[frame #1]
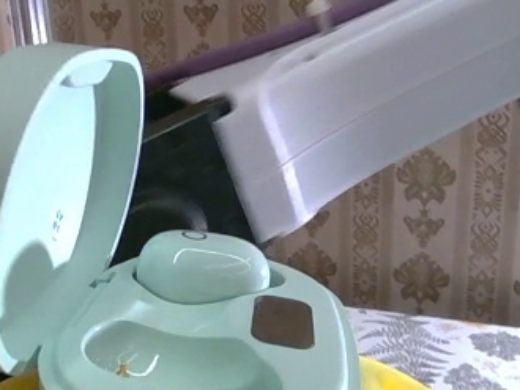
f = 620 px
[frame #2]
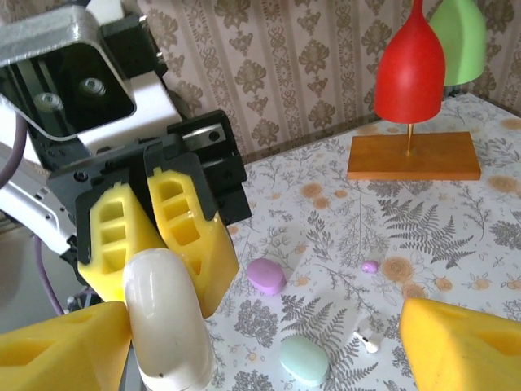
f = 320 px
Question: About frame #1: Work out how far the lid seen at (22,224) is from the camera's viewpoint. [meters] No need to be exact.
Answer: about 0.08 metres

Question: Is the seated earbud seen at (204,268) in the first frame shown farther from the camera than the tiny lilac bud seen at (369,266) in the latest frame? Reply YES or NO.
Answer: NO

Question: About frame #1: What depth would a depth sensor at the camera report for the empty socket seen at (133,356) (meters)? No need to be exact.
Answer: about 0.08 metres

